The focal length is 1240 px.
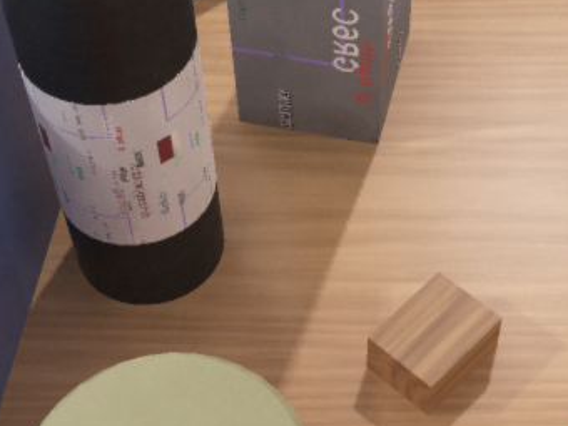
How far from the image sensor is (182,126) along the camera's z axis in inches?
16.81

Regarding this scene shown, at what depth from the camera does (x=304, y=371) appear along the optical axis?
471 millimetres

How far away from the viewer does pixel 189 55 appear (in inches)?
16.22

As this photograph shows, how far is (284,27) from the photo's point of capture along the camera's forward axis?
1.632 feet

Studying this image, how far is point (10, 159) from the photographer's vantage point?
0.459 meters

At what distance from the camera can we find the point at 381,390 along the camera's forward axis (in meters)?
0.464

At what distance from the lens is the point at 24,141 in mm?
472

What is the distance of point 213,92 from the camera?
1.844 feet
